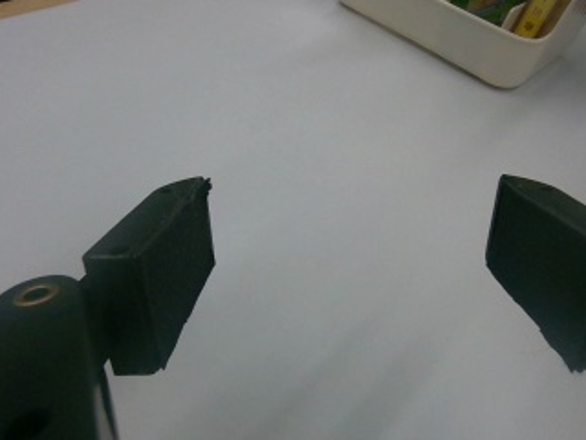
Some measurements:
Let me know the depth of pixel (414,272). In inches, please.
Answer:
8.5
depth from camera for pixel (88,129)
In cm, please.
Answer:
27.5
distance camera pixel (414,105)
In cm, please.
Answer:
31.5
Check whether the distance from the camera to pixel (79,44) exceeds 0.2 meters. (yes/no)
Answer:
yes
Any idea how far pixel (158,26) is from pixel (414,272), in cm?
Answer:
31.3
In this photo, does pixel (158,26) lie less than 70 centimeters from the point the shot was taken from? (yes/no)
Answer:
yes
